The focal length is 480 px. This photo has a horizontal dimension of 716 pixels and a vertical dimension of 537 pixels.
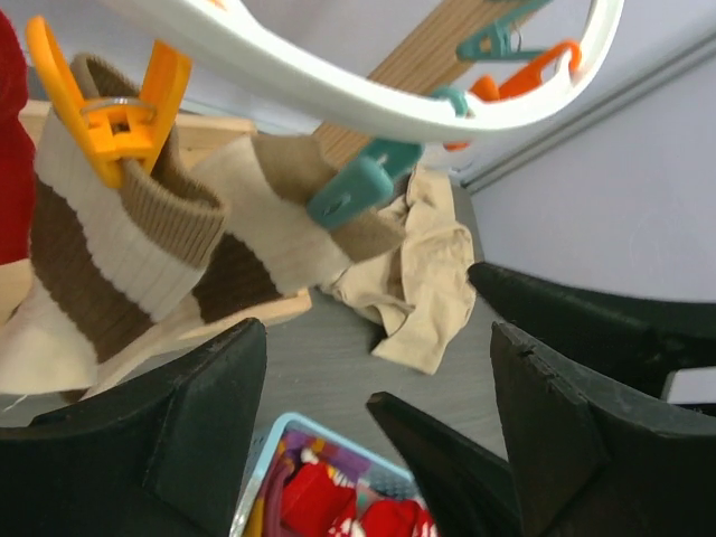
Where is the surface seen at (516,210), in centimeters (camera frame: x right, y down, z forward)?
(28.7, -10.4, 85.9)

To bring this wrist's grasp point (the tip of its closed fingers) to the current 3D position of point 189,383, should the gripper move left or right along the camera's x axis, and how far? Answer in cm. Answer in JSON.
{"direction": "left", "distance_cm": 3.8}

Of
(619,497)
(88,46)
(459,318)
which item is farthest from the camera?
(459,318)

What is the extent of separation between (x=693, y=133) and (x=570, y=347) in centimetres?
63.0

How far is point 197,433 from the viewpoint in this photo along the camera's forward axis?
9.7cm

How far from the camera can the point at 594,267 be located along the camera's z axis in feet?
2.416

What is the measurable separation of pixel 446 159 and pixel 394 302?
1.209ft

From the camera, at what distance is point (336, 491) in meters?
0.464

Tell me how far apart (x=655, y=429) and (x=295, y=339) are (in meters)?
0.530

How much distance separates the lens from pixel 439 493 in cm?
16.8

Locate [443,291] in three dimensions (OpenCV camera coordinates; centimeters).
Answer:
(12.3, 3.3, 68.3)

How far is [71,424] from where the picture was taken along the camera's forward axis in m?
0.071

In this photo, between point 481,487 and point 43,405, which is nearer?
point 481,487

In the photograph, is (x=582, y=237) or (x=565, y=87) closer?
(x=565, y=87)

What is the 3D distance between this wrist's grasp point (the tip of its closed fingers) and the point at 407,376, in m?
0.530

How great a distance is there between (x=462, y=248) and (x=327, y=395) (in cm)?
31.5

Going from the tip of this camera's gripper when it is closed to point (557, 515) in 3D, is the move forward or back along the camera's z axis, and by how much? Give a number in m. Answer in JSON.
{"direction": "back", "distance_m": 0.059}

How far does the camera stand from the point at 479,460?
150 millimetres

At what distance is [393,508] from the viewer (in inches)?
18.52

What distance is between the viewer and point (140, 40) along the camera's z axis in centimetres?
52.3

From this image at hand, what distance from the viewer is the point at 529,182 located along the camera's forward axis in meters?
0.843

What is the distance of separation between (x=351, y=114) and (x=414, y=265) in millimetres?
572

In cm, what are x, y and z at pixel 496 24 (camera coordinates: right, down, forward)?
(7.2, -12.8, 24.8)

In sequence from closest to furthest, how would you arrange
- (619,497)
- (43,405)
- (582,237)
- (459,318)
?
1. (619,497)
2. (43,405)
3. (459,318)
4. (582,237)

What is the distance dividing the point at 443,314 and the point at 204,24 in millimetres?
612

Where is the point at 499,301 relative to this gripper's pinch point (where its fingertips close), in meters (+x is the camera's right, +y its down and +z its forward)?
(0.057, -0.004, 0.060)

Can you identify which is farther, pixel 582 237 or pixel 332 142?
pixel 582 237
